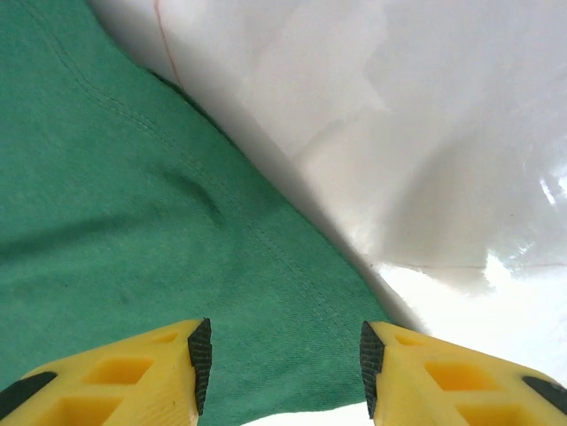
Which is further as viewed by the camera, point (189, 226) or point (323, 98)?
point (189, 226)

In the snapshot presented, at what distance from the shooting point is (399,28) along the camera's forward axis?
0.082 meters

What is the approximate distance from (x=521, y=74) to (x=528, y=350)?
0.080 m

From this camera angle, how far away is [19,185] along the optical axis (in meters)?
0.161

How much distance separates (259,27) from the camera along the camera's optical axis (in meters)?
0.094

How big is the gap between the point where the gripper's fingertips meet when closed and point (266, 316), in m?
0.044

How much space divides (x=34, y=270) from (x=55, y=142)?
84mm

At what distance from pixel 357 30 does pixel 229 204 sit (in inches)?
2.60

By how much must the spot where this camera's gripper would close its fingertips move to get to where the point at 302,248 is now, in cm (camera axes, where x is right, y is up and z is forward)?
(0.6, 2.2, 2.3)

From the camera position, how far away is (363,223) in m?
0.107

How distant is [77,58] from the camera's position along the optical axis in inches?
4.66

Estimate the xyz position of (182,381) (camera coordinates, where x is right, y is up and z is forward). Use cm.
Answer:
(-2.1, -3.5, 7.2)

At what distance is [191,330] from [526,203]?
0.089m

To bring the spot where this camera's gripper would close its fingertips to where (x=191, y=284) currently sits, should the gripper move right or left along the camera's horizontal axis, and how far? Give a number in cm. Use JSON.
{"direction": "left", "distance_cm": 3.9}

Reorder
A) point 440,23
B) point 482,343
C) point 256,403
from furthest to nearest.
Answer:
point 256,403 > point 482,343 > point 440,23

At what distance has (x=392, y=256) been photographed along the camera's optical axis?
0.353 ft

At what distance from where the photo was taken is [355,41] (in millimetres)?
87

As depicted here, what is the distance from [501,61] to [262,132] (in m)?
0.063

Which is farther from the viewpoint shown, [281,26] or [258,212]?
[258,212]

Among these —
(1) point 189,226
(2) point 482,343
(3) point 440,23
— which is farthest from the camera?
(1) point 189,226

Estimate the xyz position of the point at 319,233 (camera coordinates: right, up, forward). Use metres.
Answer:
(0.012, -0.007, 0.112)

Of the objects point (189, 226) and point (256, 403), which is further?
point (256, 403)

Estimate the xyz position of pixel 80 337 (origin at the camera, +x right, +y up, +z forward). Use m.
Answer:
(-0.114, -0.070, 0.195)

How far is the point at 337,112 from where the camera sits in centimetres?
9.5

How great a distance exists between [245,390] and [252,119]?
0.125 m

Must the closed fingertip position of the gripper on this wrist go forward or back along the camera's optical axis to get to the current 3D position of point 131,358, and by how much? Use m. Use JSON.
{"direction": "back", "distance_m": 0.023}

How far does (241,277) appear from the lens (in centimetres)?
13.3
